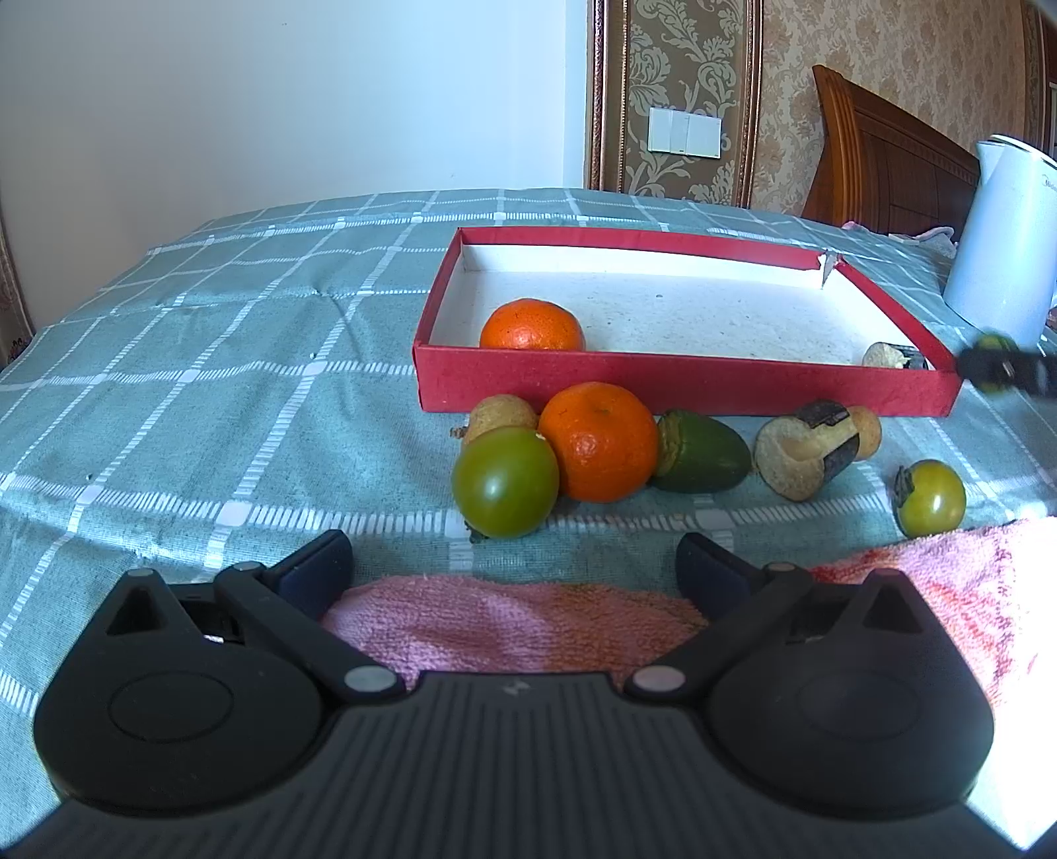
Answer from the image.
After rotating the picture half a turn, is the small green tomato at (927, 500) on the left or right of the orange at (531, 326)? left
If the orange at (531, 326) were turned to face toward the dark green fruit at (699, 451), which way would it face in the image, left or right? right
